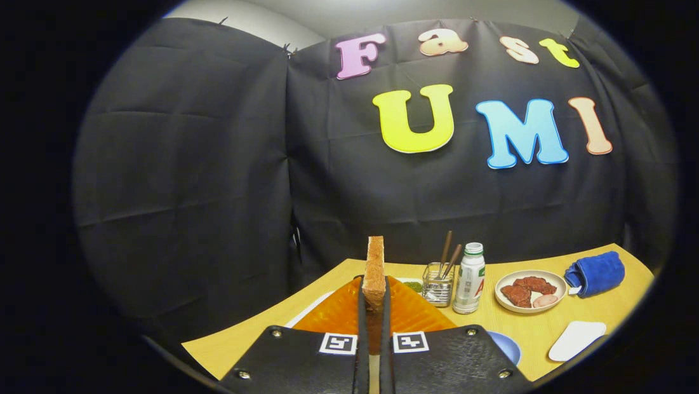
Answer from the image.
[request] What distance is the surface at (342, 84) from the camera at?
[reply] 84.7 cm
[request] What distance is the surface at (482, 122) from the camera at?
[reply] 60.9 cm
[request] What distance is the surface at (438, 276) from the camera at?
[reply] 45.1 cm
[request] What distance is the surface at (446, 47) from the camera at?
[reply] 63.0 cm
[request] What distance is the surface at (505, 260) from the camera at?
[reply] 59.2 cm
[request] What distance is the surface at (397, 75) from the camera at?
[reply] 74.6 cm
